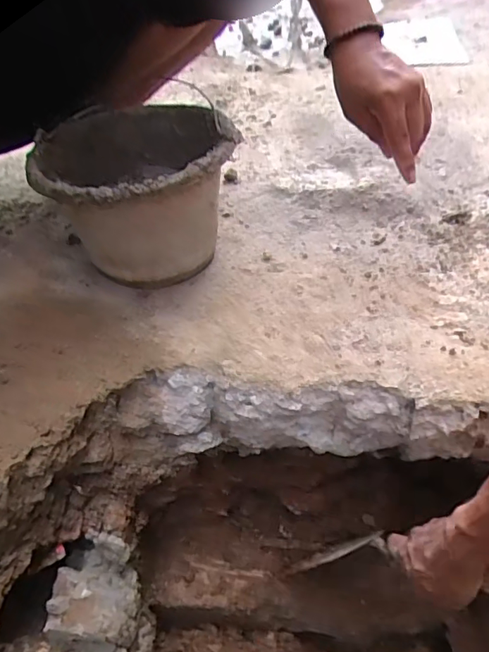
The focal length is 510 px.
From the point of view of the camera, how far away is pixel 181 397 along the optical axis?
53.4cm

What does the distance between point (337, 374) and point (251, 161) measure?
525mm

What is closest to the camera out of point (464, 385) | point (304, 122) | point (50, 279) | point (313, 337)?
point (464, 385)

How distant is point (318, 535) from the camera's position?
0.664m

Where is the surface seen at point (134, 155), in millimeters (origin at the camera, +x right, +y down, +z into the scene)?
(-147, -228, 682)

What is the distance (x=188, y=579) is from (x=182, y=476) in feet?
0.591

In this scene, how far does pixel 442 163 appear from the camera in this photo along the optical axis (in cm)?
85.1

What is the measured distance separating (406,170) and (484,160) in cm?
44.4

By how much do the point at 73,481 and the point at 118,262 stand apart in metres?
0.245

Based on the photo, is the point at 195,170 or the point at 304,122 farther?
the point at 304,122

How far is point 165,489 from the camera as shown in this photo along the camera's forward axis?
23.28 inches

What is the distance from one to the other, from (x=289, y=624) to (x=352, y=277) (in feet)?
1.528

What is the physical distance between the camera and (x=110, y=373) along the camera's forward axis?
1.723 feet

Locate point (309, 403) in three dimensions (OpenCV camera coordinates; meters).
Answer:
(0.065, 0.078, 0.510)

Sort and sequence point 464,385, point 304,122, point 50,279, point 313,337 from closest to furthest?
point 464,385 → point 313,337 → point 50,279 → point 304,122

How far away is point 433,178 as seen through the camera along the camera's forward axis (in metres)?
0.800

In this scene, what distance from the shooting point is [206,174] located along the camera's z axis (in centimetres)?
52.1

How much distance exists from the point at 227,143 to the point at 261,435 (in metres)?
0.313

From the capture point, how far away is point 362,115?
0.519m

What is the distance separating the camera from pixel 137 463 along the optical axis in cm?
55.9

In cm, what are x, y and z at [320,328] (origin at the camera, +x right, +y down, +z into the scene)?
(8.3, 0.3, 55.9)

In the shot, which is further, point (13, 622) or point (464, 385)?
point (13, 622)
